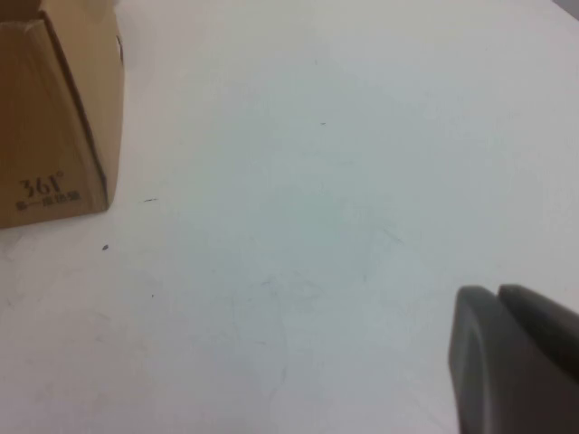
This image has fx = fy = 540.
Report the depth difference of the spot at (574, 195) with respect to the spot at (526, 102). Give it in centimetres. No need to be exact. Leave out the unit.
-8
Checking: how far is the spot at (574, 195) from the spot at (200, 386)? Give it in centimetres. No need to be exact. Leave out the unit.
25
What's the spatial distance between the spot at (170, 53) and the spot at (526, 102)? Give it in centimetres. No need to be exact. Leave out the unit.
31
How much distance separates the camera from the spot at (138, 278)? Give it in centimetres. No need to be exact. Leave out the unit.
30
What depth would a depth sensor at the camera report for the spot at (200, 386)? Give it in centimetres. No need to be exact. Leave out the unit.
25
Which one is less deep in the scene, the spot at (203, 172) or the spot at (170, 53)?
spot at (203, 172)
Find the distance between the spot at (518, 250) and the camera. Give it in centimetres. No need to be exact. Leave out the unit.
30
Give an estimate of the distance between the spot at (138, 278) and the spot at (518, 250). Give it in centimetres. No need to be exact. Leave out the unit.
21
